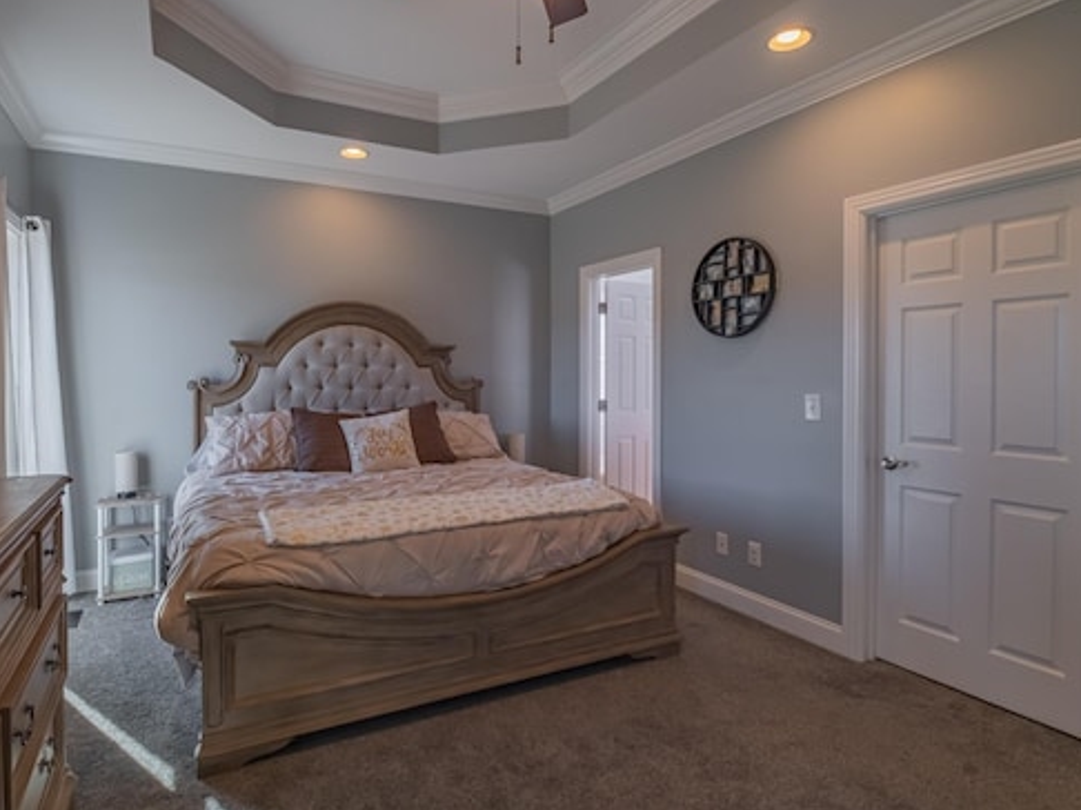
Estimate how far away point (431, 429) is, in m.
3.754
